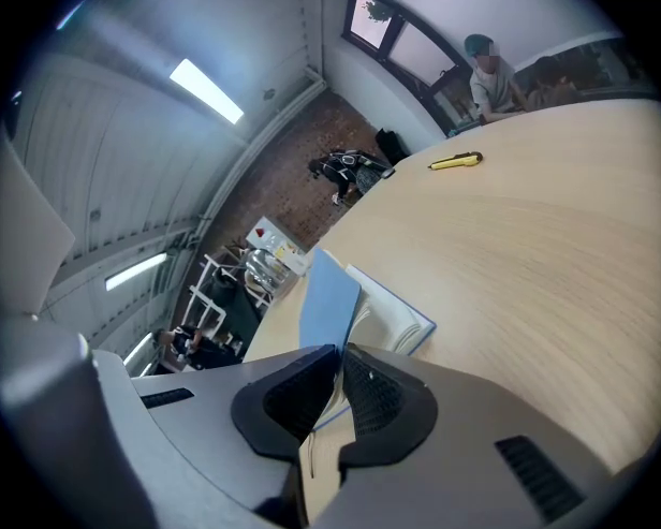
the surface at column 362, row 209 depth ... 0.600m
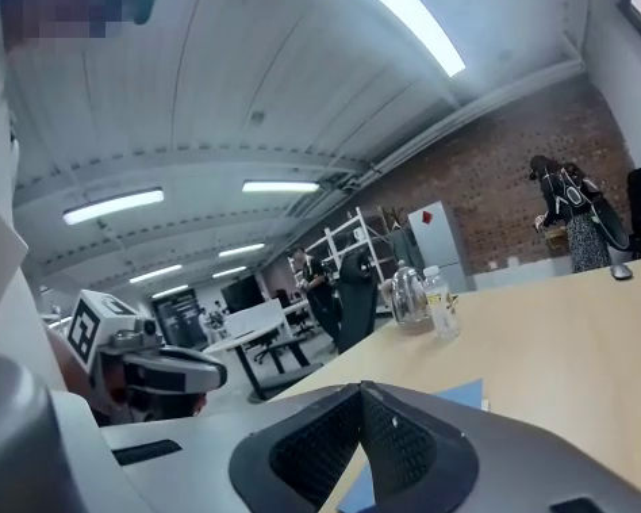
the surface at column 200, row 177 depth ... 2.726m
